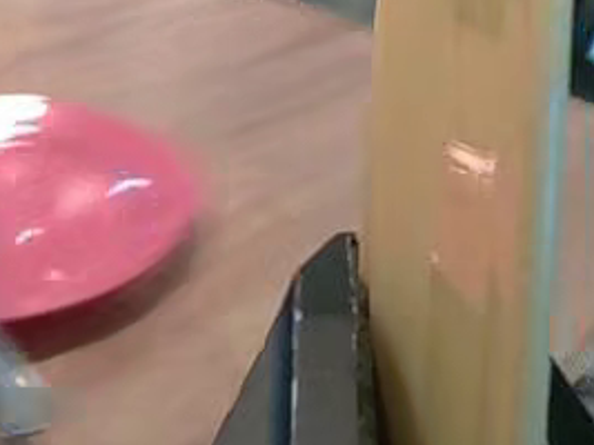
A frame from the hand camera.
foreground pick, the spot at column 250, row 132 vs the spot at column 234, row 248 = spot at column 234, row 248
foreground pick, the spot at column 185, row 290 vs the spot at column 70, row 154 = spot at column 185, row 290
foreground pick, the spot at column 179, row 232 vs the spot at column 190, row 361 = spot at column 190, row 361
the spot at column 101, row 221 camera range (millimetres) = 422
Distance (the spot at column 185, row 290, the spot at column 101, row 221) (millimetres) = 60
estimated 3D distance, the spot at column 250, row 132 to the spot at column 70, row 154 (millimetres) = 119
